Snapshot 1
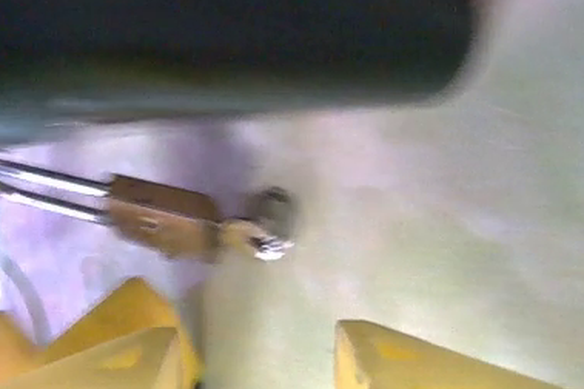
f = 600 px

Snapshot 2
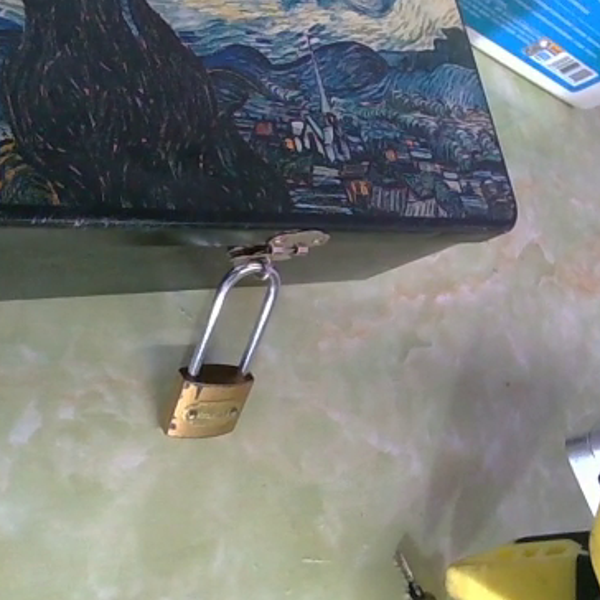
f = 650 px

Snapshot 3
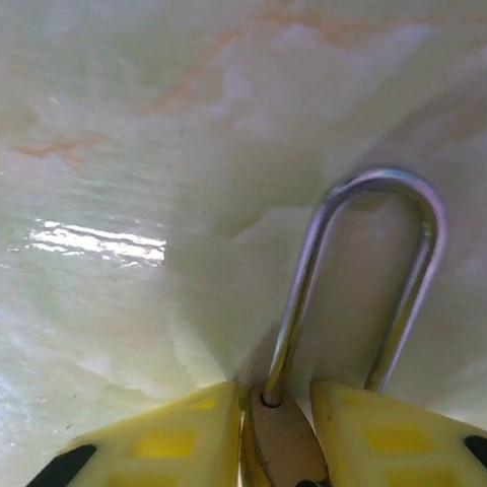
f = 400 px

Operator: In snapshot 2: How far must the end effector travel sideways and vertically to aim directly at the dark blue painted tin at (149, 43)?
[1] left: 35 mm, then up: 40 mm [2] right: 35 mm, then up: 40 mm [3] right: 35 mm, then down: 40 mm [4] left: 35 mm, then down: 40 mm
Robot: [1]
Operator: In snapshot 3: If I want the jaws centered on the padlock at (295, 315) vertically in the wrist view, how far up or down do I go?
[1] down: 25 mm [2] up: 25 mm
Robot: [2]
